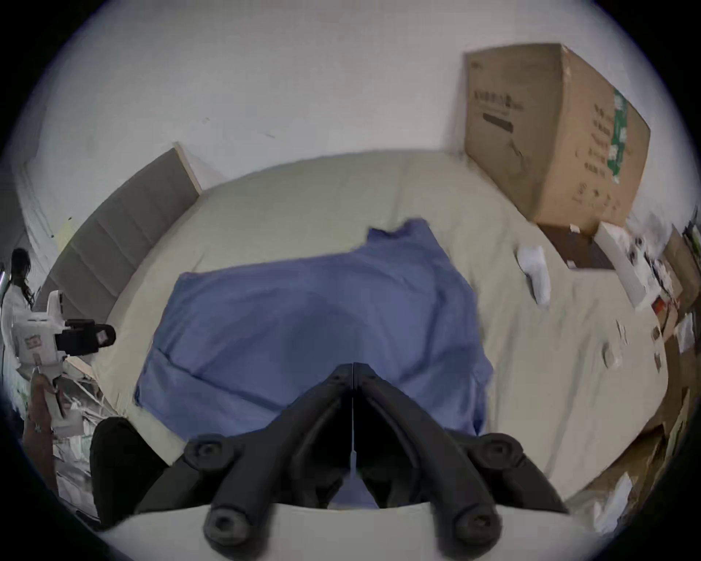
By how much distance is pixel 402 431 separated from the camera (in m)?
0.06

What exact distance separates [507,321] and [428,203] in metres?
0.35

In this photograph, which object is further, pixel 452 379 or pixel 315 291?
pixel 315 291

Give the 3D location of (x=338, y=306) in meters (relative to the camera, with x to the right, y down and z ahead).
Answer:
(-0.018, 0.038, 0.312)

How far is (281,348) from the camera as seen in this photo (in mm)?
279

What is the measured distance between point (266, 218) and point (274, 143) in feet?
1.93

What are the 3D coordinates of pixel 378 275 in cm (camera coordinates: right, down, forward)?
(4.5, -0.8, 33.9)

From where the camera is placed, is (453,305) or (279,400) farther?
(453,305)

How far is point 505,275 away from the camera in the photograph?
314 mm

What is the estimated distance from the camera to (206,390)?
25.0 centimetres

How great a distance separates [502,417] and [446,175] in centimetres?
68.3

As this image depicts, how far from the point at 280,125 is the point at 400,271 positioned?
0.93m

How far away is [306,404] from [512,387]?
0.944 ft

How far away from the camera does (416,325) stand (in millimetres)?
281

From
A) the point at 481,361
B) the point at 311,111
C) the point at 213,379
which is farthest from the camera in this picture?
the point at 311,111

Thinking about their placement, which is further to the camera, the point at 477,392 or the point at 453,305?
the point at 453,305

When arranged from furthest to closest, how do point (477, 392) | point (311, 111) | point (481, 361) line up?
point (311, 111) > point (481, 361) > point (477, 392)

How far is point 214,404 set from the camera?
0.766ft

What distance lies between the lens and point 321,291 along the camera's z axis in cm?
33.6

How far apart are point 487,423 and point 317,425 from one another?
25.4 cm

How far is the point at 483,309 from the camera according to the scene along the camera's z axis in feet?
0.93

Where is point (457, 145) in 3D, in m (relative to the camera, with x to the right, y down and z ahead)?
(0.509, -0.645, 0.767)

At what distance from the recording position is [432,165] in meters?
0.66
